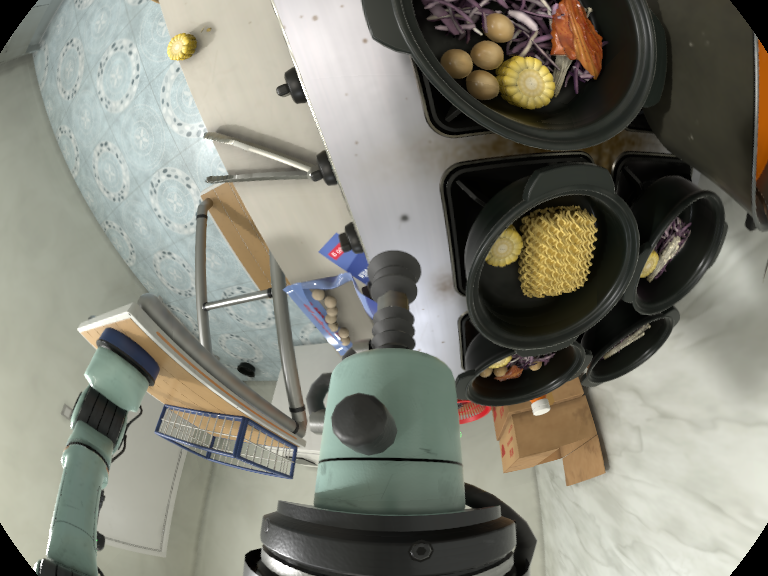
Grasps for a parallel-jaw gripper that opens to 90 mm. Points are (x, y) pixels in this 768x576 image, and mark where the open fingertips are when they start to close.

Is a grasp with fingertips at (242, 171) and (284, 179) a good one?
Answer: No

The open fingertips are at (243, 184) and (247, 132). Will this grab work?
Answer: Yes

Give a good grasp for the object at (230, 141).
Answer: [[249, 185], [262, 137]]

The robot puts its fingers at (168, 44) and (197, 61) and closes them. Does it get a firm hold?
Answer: Yes

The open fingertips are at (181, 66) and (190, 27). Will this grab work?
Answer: Yes

